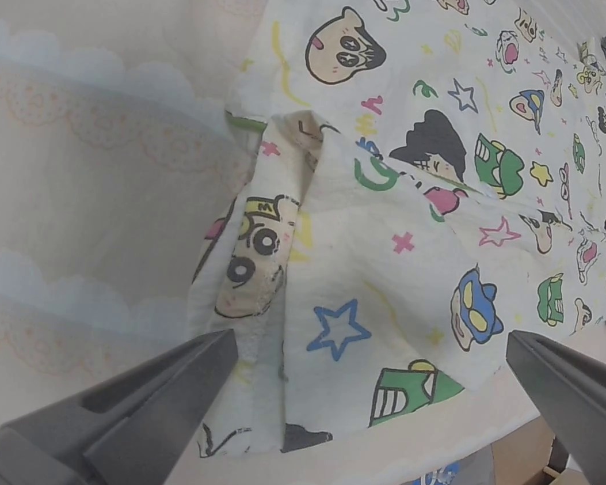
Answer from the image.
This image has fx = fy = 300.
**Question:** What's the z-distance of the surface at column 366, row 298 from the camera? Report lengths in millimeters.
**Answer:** 109

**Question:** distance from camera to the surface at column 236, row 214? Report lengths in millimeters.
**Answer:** 97

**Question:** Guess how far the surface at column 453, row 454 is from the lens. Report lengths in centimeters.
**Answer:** 15

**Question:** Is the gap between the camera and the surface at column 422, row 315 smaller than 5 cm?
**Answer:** No

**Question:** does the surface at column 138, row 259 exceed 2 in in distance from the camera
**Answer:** Yes

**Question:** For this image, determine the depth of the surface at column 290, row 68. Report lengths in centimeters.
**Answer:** 11

